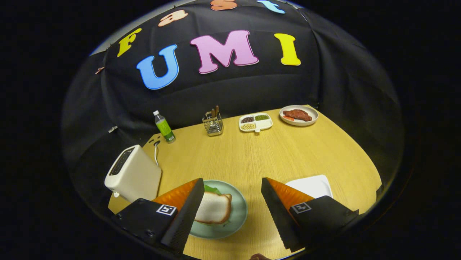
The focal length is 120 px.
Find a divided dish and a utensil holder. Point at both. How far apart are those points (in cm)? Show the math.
Divided dish: pixel (255, 122), depth ≈ 53.0 cm
Utensil holder: pixel (213, 124), depth ≈ 55.2 cm
Gap across the image ≈ 19.9 cm
Depth gap = 55.2 − 53.0 = 2.2 cm
Total distance = √(gap across the image² + depth gap²) = √(19.9² + 2.2²) = 20.0 cm
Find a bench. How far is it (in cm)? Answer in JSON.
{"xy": [251, 155], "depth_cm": 39.3}
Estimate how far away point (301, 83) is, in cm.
61.0
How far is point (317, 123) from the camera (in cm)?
42.7
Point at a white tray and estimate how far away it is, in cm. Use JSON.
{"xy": [312, 186], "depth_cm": 21.9}
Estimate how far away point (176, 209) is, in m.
0.067
